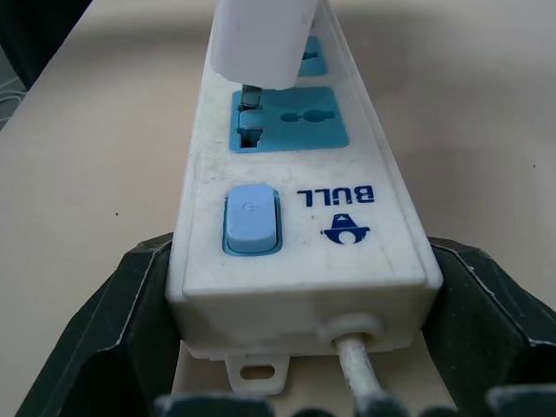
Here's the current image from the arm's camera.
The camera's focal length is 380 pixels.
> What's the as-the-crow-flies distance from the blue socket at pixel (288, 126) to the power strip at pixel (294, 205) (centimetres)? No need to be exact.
About 3 cm.
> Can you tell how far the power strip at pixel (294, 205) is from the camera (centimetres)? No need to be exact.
That's 9 cm.
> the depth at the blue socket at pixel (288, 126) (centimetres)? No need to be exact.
The blue socket at pixel (288, 126) sits about 11 cm away.
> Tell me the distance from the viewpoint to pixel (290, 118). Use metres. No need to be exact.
I'd estimate 0.11 m.
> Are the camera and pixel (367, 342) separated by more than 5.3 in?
No
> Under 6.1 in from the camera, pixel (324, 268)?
Yes
